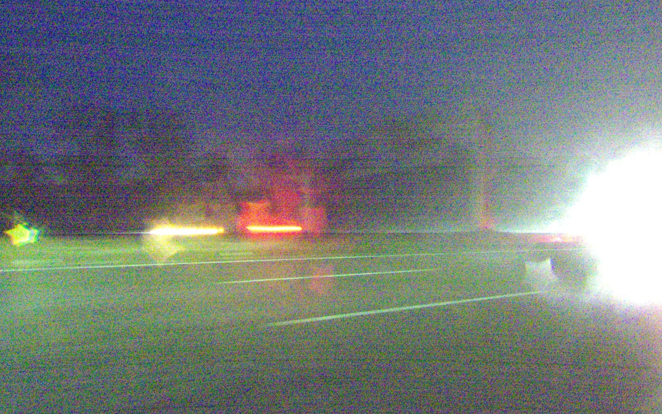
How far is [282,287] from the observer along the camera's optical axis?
8054mm

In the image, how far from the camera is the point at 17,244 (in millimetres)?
11126

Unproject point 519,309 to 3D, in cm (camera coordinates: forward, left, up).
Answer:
(649, -317, -164)

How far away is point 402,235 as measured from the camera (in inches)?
688

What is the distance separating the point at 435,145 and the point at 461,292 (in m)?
20.6

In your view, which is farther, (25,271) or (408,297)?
(25,271)

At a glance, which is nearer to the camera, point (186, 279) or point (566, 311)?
point (566, 311)

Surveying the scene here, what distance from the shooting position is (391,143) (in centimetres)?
2944

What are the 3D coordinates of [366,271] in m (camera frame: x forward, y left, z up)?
(10.78, -0.97, -1.70)

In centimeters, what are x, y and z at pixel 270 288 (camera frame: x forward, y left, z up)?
(793, 119, -156)

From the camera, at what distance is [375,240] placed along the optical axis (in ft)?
54.8

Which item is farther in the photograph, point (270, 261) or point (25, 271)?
point (270, 261)

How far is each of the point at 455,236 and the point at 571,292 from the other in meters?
11.0

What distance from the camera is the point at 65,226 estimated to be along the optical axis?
1162 centimetres

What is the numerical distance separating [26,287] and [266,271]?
15.7ft

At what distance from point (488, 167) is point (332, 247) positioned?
11.7 meters

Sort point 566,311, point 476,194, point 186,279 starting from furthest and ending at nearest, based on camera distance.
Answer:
point 476,194
point 186,279
point 566,311

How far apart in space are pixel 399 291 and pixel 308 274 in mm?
2856

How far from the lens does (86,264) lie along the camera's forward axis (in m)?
11.8

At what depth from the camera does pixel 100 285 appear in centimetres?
787

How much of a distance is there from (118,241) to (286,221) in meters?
8.82

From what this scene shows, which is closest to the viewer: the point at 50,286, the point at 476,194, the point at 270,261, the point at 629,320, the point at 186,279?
the point at 629,320

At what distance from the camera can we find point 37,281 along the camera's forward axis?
825 cm
